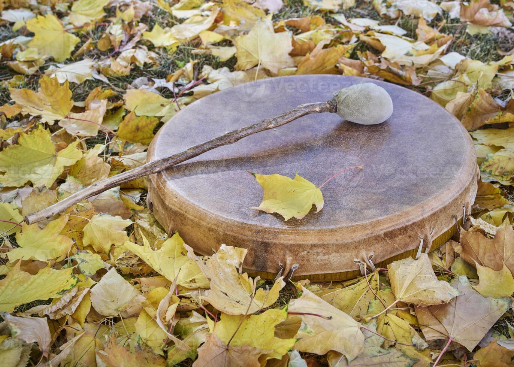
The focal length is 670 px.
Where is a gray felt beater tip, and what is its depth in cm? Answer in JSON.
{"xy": [364, 103], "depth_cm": 83.3}
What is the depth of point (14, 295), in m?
0.722
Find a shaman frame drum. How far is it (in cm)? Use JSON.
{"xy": [316, 149], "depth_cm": 82.3}
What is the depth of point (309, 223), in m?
0.725
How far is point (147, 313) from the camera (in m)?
0.734
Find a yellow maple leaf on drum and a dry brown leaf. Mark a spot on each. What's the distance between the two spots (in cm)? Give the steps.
Yellow maple leaf on drum: pixel (288, 195), depth ~ 74.1 cm
Dry brown leaf: pixel (233, 283), depth ~ 72.3 cm
Offset across the image ~ 11.1 cm
Depth offset = 74.1 - 72.3 = 1.8 cm
Straight-line distance = sqrt(offset across the image**2 + depth offset**2) = sqrt(11.1**2 + 1.8**2) = 11.2 cm
